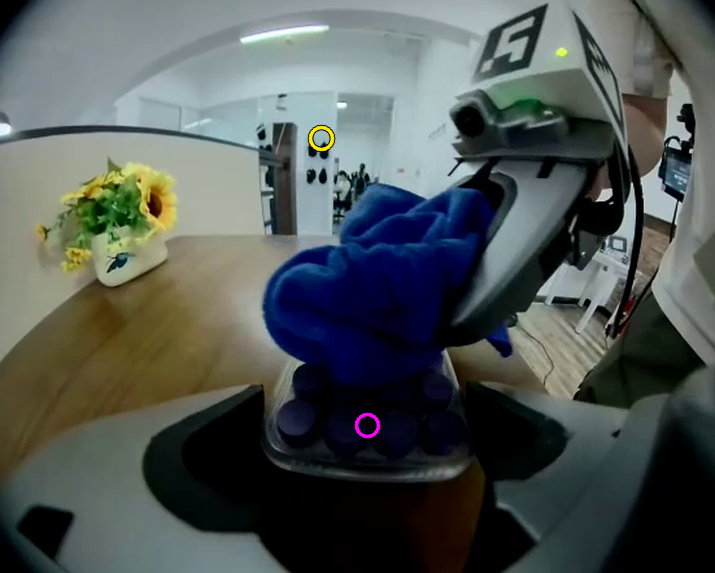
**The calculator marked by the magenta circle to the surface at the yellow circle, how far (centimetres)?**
About 355.3 centimetres.

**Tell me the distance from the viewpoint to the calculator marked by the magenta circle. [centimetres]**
About 7.8 centimetres.

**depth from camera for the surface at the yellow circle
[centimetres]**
About 263.8 centimetres.

